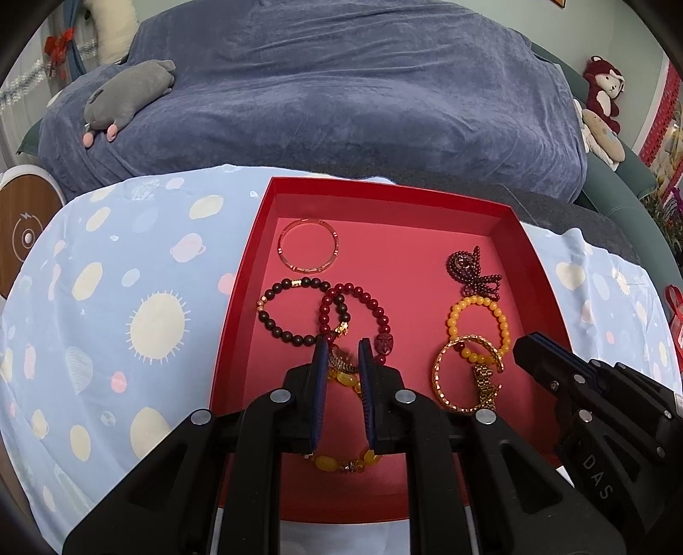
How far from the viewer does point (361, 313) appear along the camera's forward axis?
7.83 inches

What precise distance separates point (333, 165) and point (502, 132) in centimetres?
71.5

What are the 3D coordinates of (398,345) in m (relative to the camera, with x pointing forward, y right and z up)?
(0.186, 0.042, -0.050)

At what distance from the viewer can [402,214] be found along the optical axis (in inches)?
9.55

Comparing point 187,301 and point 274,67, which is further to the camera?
point 274,67

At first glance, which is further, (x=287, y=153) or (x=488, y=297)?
(x=287, y=153)

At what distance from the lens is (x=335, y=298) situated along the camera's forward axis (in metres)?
0.199

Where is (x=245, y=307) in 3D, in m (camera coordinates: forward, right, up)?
(0.166, -0.064, -0.020)

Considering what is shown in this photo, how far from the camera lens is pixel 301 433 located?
0.063 meters

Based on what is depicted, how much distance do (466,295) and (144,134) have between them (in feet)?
2.960

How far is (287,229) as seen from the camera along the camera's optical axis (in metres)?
0.238

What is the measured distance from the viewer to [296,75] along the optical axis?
0.732 meters

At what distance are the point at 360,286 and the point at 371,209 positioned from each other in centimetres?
7.7

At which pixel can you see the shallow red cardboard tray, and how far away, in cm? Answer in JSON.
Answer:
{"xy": [238, 325], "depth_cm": 15.3}

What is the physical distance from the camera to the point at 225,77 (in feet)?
2.428

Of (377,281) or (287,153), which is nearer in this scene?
(377,281)

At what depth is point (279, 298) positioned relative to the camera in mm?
200

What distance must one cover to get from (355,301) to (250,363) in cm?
9.2
